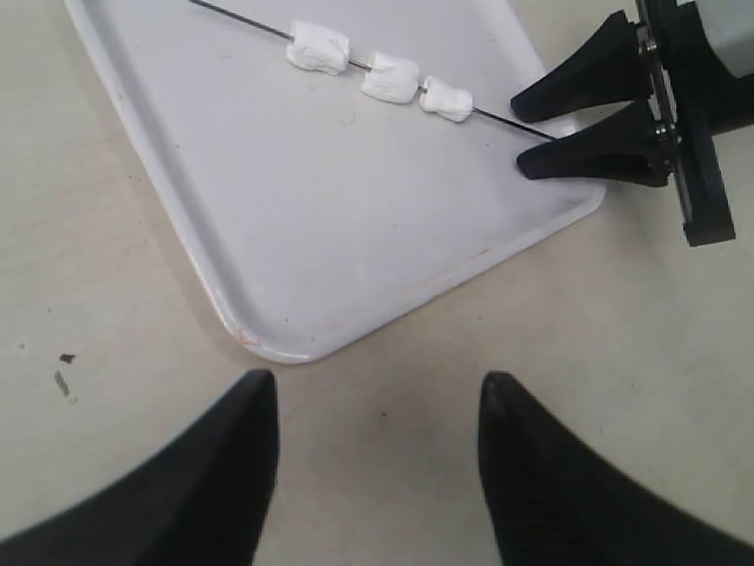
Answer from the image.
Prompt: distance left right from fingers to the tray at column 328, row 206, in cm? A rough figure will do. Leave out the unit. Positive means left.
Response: 2

